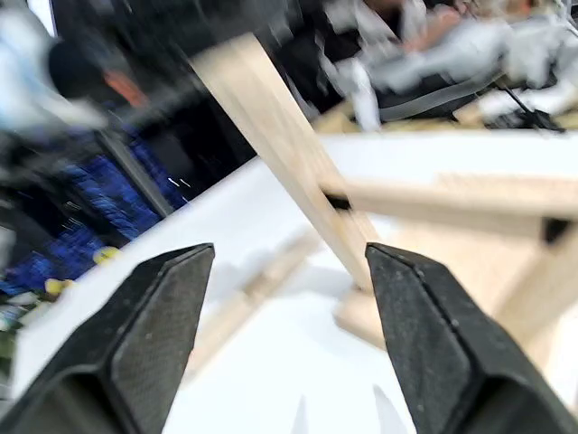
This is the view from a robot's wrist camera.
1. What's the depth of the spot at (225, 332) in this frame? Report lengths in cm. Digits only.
32.3
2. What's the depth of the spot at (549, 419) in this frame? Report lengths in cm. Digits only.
4.2
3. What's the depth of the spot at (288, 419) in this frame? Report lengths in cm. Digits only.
22.2
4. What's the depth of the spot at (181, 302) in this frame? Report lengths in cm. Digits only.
7.6
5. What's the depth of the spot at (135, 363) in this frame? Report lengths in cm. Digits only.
5.6
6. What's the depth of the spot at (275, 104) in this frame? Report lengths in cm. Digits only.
17.1
